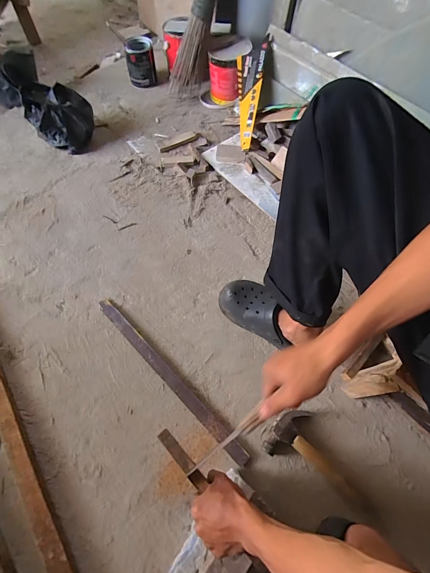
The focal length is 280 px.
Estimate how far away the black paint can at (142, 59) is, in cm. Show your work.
Edge pixels: (137, 36), (144, 88)
Actual size ≈ 20.1 cm
Size in the image = √((144 − 137)² + (88 − 36)²) = 52 px
Depth = focal length × actual size ÷ size in the image = 280 × 20.1 ÷ 52 = 108.2 cm
